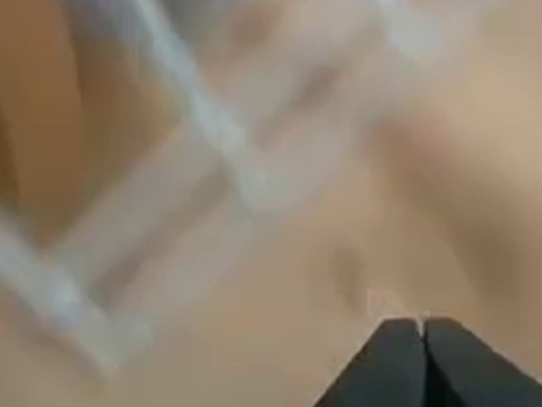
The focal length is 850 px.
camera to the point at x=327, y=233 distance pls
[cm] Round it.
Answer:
approximately 28 cm
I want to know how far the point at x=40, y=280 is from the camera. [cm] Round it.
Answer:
approximately 28 cm
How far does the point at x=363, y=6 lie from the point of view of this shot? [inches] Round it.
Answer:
approximately 12 in
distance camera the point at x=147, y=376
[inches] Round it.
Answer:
approximately 11 in
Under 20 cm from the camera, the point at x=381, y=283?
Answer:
no
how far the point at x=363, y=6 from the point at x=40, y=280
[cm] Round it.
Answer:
approximately 14 cm
